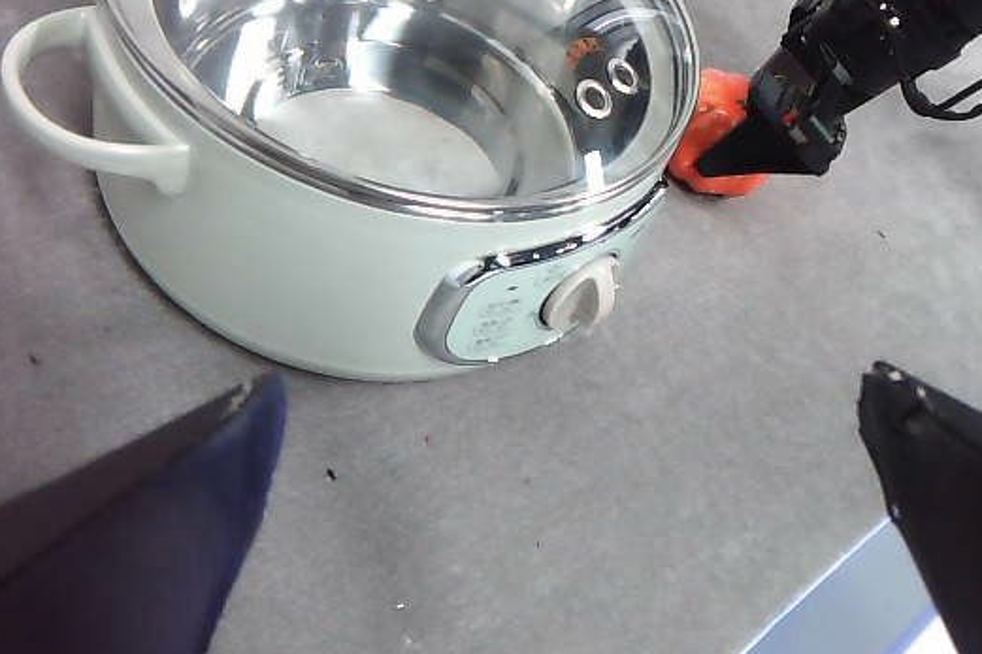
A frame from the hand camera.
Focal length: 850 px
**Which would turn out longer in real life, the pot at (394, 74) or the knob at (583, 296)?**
pot

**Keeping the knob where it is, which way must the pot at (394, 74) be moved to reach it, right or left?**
right

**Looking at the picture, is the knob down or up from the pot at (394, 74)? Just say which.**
down

